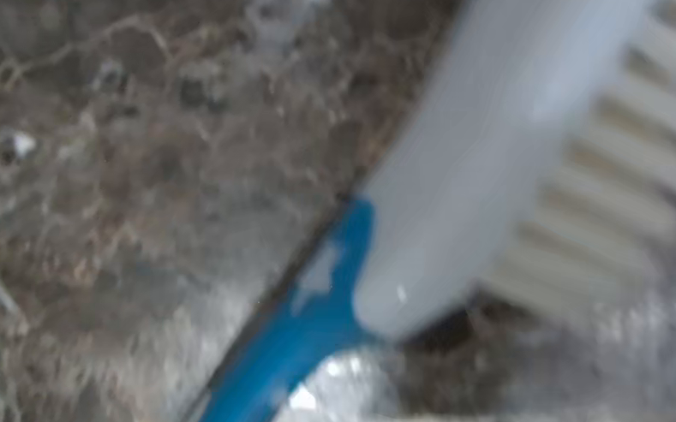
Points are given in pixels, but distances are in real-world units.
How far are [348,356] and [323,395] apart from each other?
1.0cm

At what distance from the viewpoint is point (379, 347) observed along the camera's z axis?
11.0 centimetres

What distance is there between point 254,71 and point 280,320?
0.042 meters

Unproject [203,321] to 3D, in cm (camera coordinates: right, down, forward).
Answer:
(-2.6, 2.0, 11.5)

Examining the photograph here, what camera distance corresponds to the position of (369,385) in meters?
0.113

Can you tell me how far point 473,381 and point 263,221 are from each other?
49 millimetres

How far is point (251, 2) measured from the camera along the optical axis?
94 mm

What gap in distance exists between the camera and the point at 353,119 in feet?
0.319

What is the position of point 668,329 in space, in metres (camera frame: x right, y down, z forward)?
(0.058, 0.019, 0.099)

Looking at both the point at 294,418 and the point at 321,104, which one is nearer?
the point at 321,104

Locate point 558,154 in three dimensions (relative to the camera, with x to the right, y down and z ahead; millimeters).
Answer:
(35, -8, 90)

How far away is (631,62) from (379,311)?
2.19 inches

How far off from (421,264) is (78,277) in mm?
68

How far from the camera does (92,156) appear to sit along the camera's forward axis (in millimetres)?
108

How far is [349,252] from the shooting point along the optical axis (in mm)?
102

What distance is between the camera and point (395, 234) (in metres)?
0.098

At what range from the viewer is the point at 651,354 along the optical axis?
0.332ft

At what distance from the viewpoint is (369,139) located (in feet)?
0.321

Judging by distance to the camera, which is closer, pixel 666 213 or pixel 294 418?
pixel 666 213
